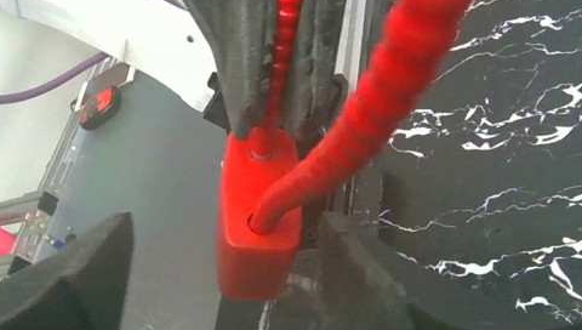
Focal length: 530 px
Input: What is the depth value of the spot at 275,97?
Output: 113 mm
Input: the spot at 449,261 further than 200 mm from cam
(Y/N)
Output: Y
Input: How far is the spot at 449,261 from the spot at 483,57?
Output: 194 mm
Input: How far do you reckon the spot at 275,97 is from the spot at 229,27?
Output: 18 mm
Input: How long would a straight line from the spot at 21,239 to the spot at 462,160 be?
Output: 652 mm
